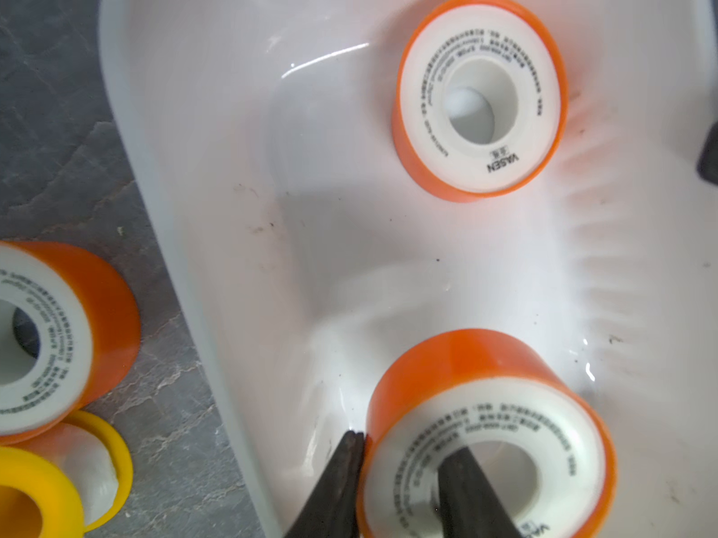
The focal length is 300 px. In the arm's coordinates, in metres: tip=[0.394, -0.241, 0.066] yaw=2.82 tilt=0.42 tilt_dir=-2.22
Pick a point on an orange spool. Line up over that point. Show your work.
Orange spool: pixel (48, 279)
Where the gripper would land: (400, 442)
Error right in the picture ≈ -0.123 m
Error up in the picture ≈ 0.047 m
Picture right, in the arm's axes = (cos(yaw), sin(yaw)) = (cos(2.82), sin(2.82)) = (-0.949, 0.316)
Picture up, in the arm's axes = (-sin(yaw), cos(yaw)) = (-0.316, -0.949)
Move = error right × picture right + error up × picture up = -0.123 × (-0.949, 0.316) + 0.047 × (-0.316, -0.949) = (0.102, -0.083) m
Goal = tip + move = (0.394, -0.241) + (0.102, -0.083) = (0.496, -0.324) m
Distance to move = √(0.102² + (-0.083)²) = 0.132 m
Already lined up (within 0.02 m)? 0.132 ≥ 0.02, so no
